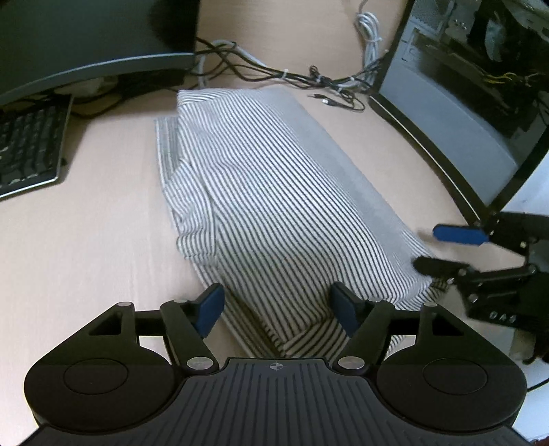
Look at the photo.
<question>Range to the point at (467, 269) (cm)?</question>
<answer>about 15.9 cm</answer>
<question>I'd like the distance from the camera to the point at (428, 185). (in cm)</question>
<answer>about 34.1 cm</answer>
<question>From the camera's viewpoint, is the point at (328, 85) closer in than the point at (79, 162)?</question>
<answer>nope</answer>
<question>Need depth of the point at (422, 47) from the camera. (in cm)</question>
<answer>about 33.7 cm</answer>
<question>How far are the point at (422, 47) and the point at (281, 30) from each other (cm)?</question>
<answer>about 27.1 cm</answer>
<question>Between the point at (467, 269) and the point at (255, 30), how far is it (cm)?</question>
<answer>about 47.3 cm</answer>
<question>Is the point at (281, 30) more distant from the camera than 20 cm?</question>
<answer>yep</answer>
